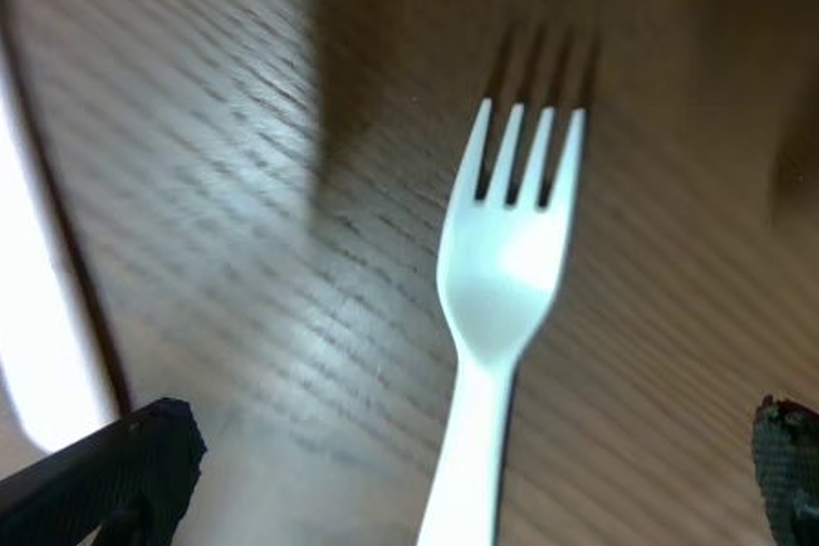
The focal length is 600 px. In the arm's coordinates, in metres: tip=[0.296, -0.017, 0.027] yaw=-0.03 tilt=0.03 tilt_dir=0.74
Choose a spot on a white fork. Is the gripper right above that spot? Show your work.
White fork: at (504, 240)
Going straight down, the gripper lands at: (462, 314)
Error right in the image ≈ 0.008 m
Error up in the image ≈ 0.017 m
Image right, in the arm's axes = (cos(yaw), sin(yaw)) = (cos(-0.03), sin(-0.03)) = (1.000, -0.030)
Image up, in the arm's axes = (-sin(yaw), cos(yaw)) = (0.030, 1.000)
Move = error right * image right + error up * image up = 0.008 * (1.000, -0.030) + 0.017 * (0.030, 1.000) = (0.009, 0.017) m
New position = tip + move = (0.296, -0.017) + (0.009, 0.017) = (0.305, 0.000) m
Length of the move = sqrt(0.009^2 + 0.017^2) = 0.019 m
Lined up (within 0.02 m)? 0.019 < 0.02, so yes
